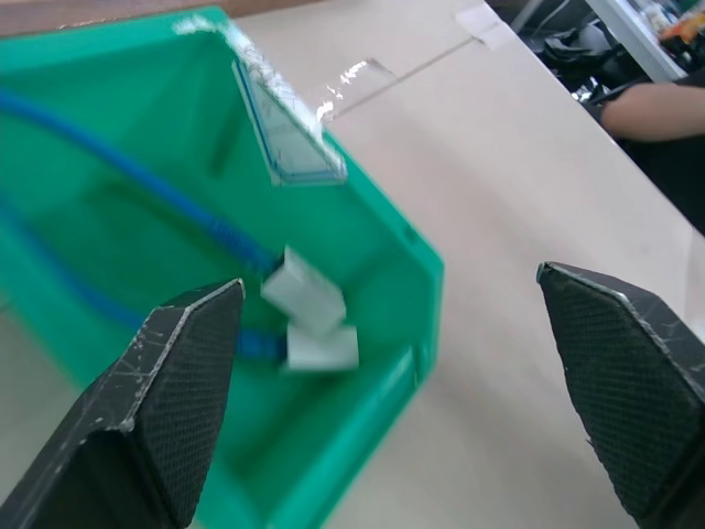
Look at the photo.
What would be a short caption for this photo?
Robot gripper above a green bin of blue cables
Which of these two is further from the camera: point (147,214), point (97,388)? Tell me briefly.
Point (147,214) is the more distant one.
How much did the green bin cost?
I can't tell the bin's price from the photo.
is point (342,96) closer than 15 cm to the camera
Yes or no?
no
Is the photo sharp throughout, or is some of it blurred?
Some of it is blurred, especially the bin and what's inside it.
